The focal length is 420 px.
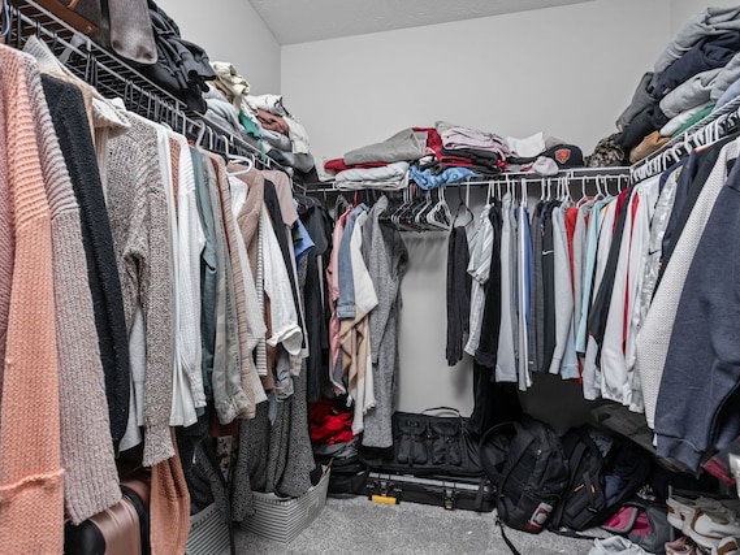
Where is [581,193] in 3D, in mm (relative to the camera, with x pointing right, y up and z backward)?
(1161, 465, -2330)

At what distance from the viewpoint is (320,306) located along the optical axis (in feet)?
5.94

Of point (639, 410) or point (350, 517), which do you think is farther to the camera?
point (350, 517)

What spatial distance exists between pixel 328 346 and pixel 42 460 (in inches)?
56.8

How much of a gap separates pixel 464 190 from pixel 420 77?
788mm

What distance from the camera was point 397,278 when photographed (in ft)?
7.36

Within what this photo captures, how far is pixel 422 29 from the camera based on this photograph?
8.44ft

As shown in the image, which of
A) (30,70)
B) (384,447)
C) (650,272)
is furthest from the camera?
(384,447)

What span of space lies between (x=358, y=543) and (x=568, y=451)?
109cm

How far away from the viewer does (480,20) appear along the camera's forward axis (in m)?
2.51

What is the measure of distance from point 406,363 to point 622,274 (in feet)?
4.47

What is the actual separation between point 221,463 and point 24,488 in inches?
52.9

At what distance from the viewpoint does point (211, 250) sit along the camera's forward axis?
935mm

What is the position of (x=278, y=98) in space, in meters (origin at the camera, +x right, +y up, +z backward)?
(-0.44, 0.86, -1.97)

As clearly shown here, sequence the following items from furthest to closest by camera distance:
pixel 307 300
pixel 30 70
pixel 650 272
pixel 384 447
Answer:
pixel 384 447, pixel 307 300, pixel 650 272, pixel 30 70

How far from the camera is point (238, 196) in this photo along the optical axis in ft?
3.95

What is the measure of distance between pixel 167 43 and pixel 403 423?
6.61 ft

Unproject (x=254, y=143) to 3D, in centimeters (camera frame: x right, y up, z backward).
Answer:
(-48, 55, -169)

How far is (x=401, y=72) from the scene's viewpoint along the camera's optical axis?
2.60 m

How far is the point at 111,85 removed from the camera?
45.6 inches

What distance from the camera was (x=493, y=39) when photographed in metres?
2.49

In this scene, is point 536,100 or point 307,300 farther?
point 536,100

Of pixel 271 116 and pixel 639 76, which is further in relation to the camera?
pixel 639 76
